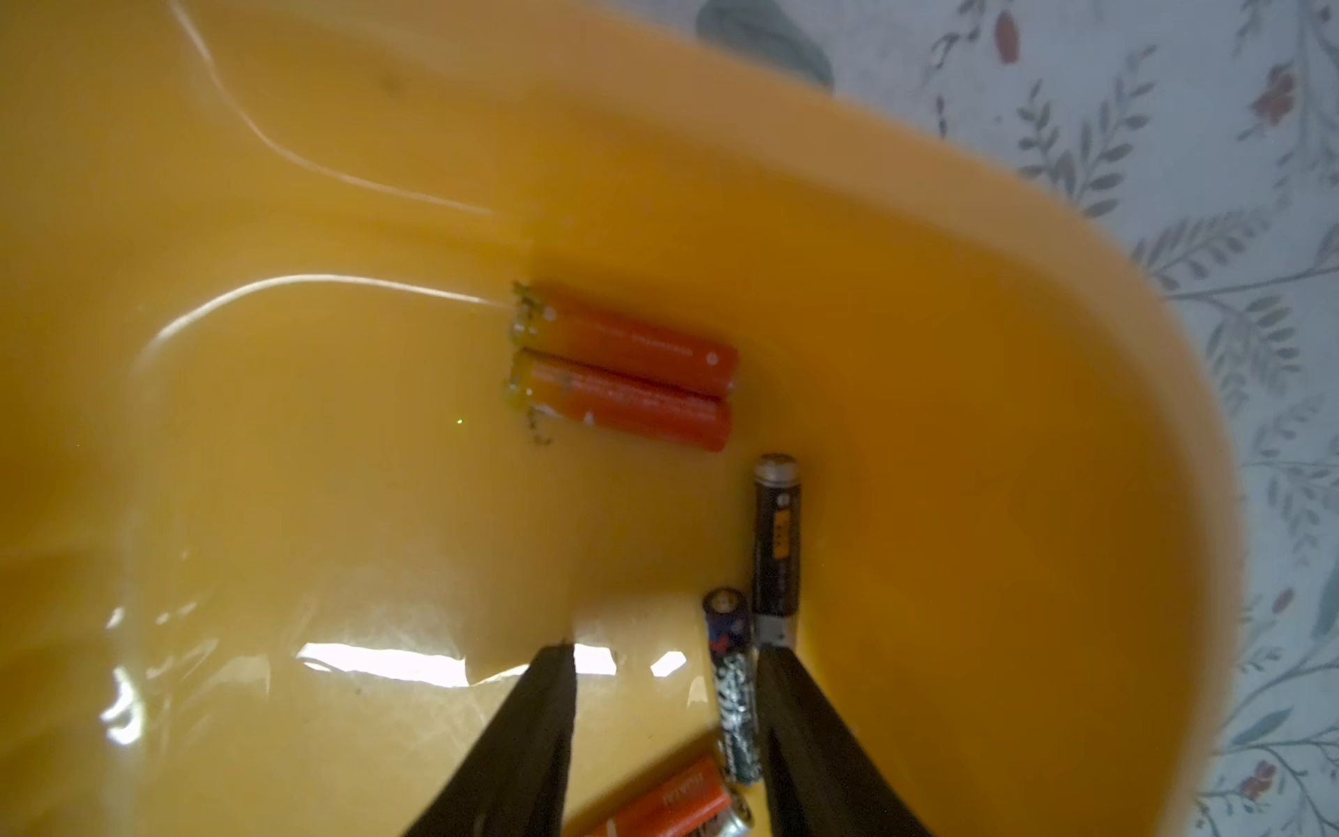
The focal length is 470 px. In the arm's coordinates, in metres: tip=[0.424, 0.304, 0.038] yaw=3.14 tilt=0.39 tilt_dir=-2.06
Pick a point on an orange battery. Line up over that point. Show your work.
Orange battery: pixel (560, 326)
Where the gripper would land: (654, 634)
Gap right in the image ≈ -0.019 m
Gap up in the image ≈ 0.065 m
Image right, in the arm's axes = (cos(yaw), sin(yaw)) = (cos(3.14), sin(3.14)) = (-1.000, 0.002)
Image up, in the arm's axes = (-sin(yaw), cos(yaw)) = (-0.002, -1.000)
Move = gap right × image right + gap up × image up = -0.019 × (-1.000, 0.002) + 0.065 × (-0.002, -1.000) = (0.019, -0.065) m
Target = tip + move = (0.424, 0.304) + (0.019, -0.065) = (0.443, 0.239) m
Length of the move = √(0.019² + (-0.065)²) = 0.068 m
Already lined up (within 0.02 m)? 0.068 ≥ 0.02, so no
